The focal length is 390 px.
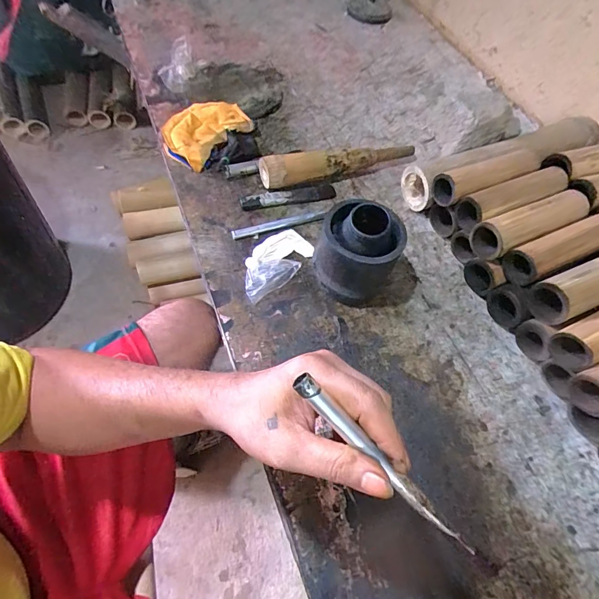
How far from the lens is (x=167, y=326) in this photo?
538mm

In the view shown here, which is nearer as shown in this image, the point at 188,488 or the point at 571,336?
the point at 571,336

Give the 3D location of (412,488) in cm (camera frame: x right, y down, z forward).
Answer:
(7.0, 11.7, 24.4)

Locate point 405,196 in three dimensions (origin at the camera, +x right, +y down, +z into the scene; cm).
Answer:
(18.0, -17.5, 66.7)

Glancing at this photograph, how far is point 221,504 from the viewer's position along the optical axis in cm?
88.1

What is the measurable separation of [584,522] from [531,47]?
0.84 metres

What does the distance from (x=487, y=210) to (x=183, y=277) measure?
28.71 inches

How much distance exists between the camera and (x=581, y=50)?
0.70m

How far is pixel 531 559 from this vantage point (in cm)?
41.6

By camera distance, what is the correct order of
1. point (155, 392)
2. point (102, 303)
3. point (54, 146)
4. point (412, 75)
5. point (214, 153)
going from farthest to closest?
point (54, 146) > point (102, 303) > point (412, 75) > point (214, 153) > point (155, 392)

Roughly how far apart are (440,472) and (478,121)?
0.55m

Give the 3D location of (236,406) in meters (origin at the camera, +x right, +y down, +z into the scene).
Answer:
(-0.042, 0.072, 0.264)

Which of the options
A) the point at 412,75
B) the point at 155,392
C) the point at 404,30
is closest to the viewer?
the point at 155,392

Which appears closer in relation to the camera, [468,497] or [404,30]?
[468,497]

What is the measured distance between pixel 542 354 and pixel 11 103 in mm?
1715

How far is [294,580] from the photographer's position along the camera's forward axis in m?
0.82

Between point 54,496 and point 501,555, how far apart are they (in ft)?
1.57

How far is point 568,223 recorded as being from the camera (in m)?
0.56

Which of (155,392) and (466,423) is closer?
(155,392)

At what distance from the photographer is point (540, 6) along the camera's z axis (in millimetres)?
740

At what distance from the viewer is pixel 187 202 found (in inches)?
23.58

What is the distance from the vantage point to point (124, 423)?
0.31 meters

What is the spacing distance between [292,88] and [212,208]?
348 mm
